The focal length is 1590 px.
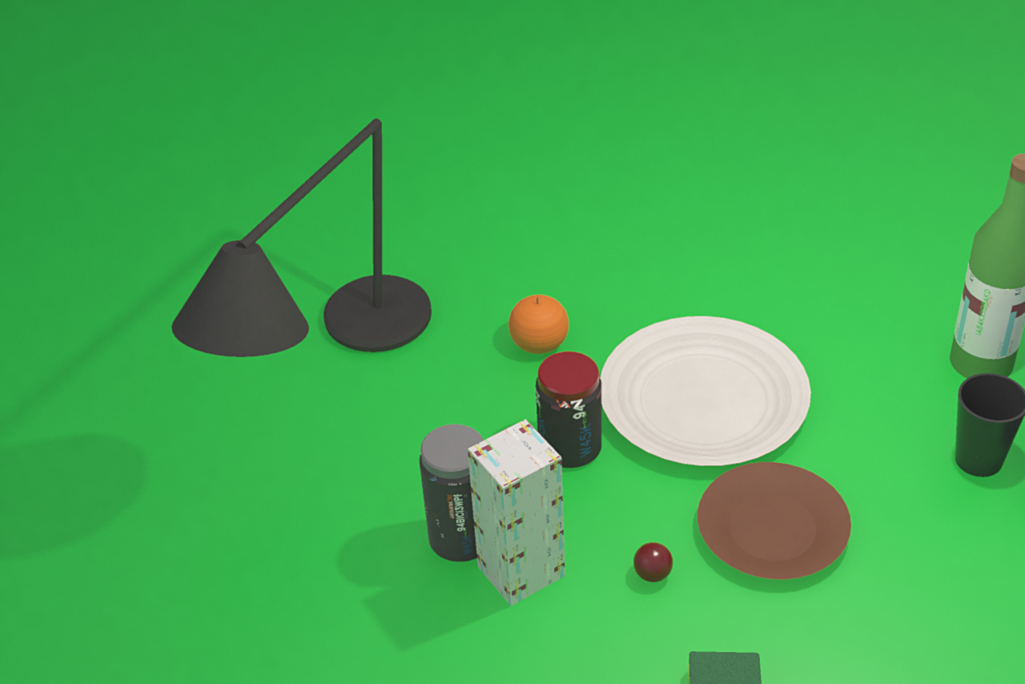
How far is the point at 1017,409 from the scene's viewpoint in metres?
1.771

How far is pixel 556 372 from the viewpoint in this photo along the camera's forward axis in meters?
1.773

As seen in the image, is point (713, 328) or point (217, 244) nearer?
point (713, 328)

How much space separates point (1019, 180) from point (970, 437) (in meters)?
0.286

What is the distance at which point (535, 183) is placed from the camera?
7.300ft

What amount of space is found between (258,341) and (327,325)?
39.3 cm

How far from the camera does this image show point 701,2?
254.8cm

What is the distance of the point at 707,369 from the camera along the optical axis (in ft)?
6.362

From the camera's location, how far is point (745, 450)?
5.988 feet

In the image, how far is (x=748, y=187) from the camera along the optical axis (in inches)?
86.61

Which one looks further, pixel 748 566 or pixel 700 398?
pixel 700 398

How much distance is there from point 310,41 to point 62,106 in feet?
1.294

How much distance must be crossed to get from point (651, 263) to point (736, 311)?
0.142m

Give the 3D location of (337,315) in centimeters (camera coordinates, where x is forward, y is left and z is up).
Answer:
(201.8, 22.1, 3.4)

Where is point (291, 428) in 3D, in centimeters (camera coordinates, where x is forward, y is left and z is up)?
(190.2, 26.3, -10.4)

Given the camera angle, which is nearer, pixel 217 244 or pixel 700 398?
pixel 700 398

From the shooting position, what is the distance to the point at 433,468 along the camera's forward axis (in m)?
1.646

